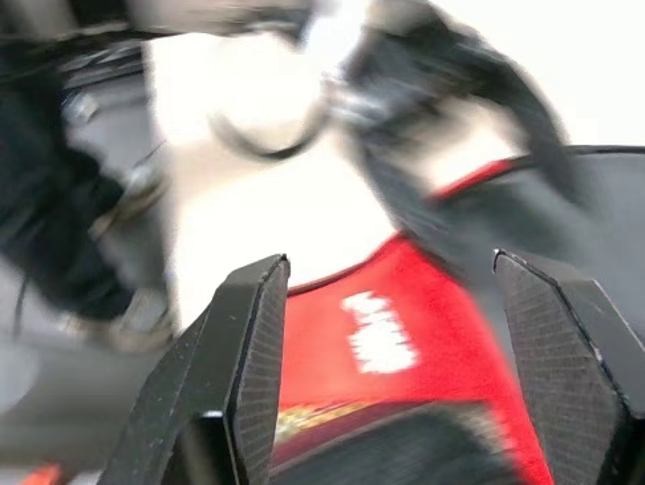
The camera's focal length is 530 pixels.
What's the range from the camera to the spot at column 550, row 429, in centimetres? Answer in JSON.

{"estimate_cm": 8.2}

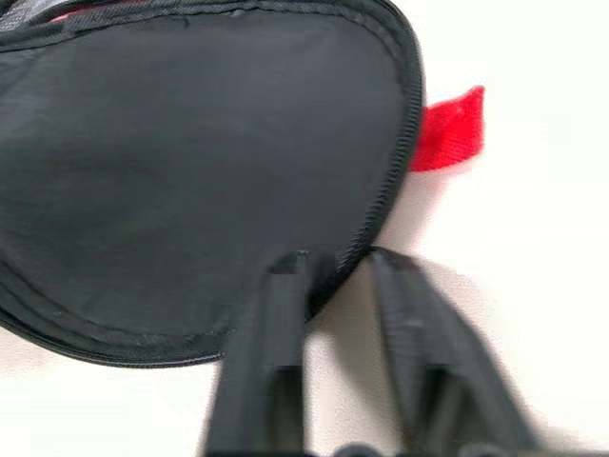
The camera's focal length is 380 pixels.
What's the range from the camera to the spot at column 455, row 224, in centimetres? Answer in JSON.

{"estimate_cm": 11.4}

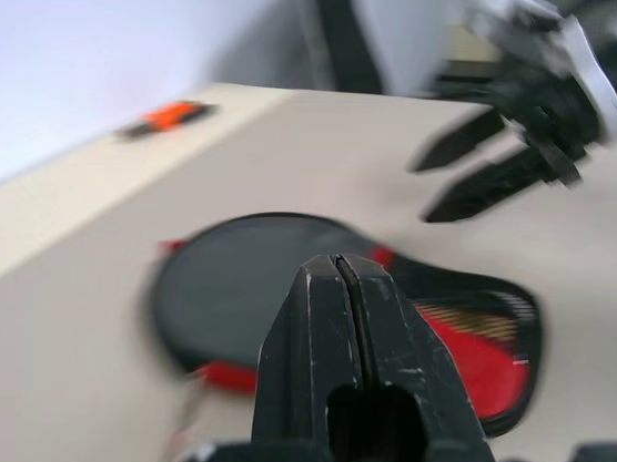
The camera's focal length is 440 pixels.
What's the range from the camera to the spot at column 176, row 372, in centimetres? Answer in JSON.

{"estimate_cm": 28.4}

